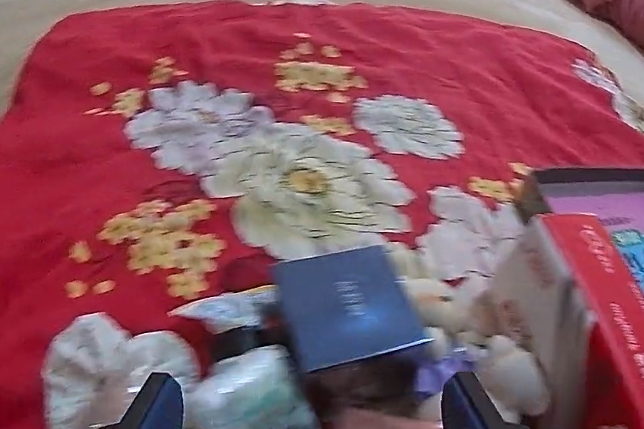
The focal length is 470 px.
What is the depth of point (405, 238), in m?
0.370
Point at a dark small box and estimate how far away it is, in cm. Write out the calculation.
Location: (343, 304)
Opposite edges: (284, 320), (403, 292)
Span in pixels = sqrt((403 - 284)^2 + (320 - 292)^2) = 122 px
True span: about 7.2 cm
Depth = focal length * true span / span in pixels = 470 * 7.2 / 122 = 27.7 cm
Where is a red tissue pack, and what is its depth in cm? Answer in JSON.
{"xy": [625, 415], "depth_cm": 20.8}
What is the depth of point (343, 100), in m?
0.491
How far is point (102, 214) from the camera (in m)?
0.353
